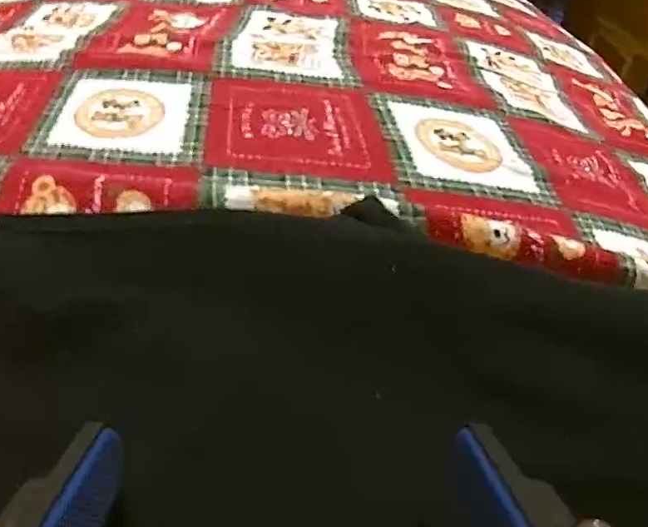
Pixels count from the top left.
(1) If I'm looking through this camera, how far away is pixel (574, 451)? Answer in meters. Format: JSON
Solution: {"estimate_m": 0.148}
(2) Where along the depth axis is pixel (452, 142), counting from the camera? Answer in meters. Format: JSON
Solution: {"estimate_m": 0.284}
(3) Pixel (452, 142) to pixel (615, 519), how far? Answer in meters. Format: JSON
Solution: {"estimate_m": 0.215}
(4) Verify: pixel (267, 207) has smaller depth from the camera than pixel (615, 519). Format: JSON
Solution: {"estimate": false}
